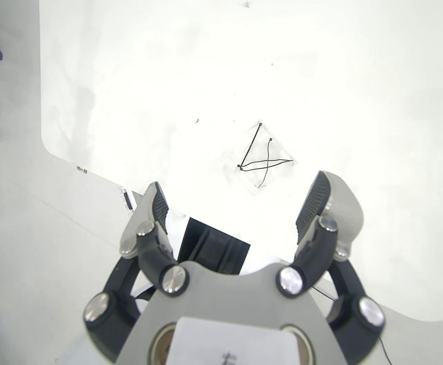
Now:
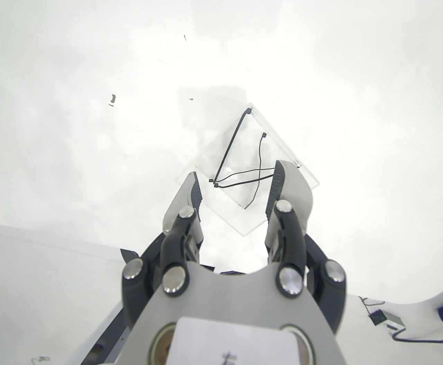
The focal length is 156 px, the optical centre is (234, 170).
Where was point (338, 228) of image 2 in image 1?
hidden
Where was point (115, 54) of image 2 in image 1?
[203, 101]
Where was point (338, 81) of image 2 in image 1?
[311, 111]
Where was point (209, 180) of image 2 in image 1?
[237, 165]
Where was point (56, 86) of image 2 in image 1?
[175, 114]
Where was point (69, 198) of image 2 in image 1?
[161, 171]
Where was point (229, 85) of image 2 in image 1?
[252, 113]
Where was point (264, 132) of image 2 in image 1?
[271, 138]
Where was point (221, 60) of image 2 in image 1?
[249, 102]
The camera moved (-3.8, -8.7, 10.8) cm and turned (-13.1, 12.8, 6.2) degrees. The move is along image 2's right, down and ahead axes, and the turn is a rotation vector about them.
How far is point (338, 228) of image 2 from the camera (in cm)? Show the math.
Same point in image 1: hidden, so can't triangulate
Depth by eye ≈ 21.2 cm
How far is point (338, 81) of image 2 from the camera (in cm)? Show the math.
Same point in image 1: (311, 111)
Lens distortion: small
Corrected for the turn = (311, 111) rotated by (13.1, -12.8, -6.2) degrees = (269, 66)
Disparity in x = 269 - 338 = -69 px
Pixels from centre = 269 - 234 = 35 px
Depth = (focal length · move right - pixels from centre · move ahead) / disparity = (156 · (-3.8) - 35 · 10.8) / (-69) = (-592.8 - 378) / (-69) = -970.8 / (-69) = 14.1 cm
